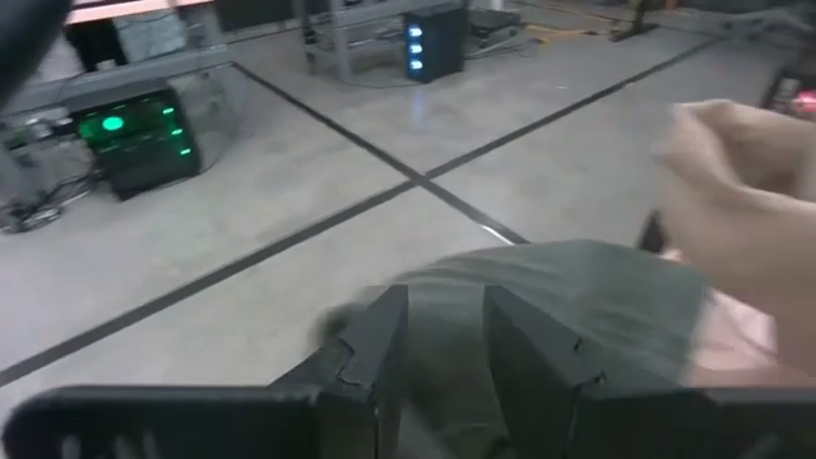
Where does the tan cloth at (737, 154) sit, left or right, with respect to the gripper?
right

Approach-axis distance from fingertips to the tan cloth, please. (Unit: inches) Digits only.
8.1

